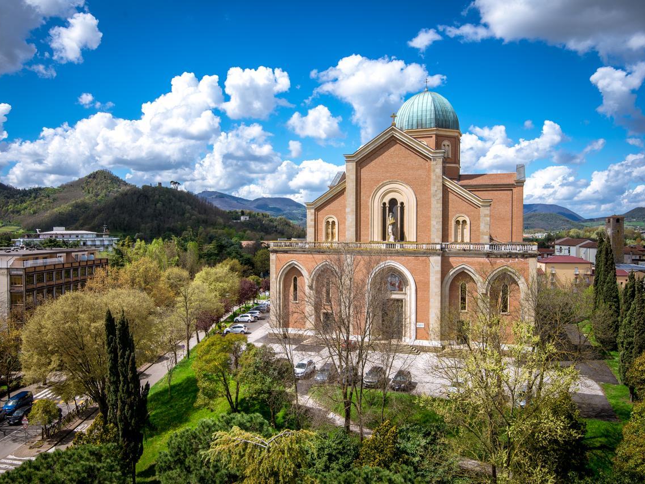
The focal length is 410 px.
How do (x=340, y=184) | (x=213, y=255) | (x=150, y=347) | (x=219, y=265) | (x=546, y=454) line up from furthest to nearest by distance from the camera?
(x=213, y=255) > (x=219, y=265) > (x=340, y=184) > (x=150, y=347) > (x=546, y=454)

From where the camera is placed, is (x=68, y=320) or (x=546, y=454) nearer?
(x=546, y=454)

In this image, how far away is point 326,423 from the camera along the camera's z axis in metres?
19.4

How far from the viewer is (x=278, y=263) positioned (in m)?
32.7

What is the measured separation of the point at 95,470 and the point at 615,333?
33344mm

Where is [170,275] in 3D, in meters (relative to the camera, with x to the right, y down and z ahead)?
(-17.47, 3.84, 46.19)

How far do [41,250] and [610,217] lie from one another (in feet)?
316

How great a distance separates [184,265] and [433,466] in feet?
171

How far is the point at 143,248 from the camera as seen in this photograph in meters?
56.6

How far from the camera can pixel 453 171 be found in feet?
123

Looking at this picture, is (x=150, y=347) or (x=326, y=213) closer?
(x=150, y=347)

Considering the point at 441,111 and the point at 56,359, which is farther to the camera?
the point at 441,111

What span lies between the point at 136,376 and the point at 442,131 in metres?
31.3

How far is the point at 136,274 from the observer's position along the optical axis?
42456mm

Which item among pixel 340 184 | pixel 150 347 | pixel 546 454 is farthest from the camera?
pixel 340 184

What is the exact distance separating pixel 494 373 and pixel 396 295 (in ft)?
56.8

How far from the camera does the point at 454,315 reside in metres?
27.4

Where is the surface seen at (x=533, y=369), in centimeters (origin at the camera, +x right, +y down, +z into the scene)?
(672, 406, 1321)

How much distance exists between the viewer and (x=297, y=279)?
32.9 m

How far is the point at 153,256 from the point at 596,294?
5005cm

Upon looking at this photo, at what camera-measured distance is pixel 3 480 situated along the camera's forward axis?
11644 mm

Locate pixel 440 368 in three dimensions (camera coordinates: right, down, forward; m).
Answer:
(5.91, 6.36, 20.66)

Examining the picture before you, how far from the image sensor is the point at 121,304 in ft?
81.0
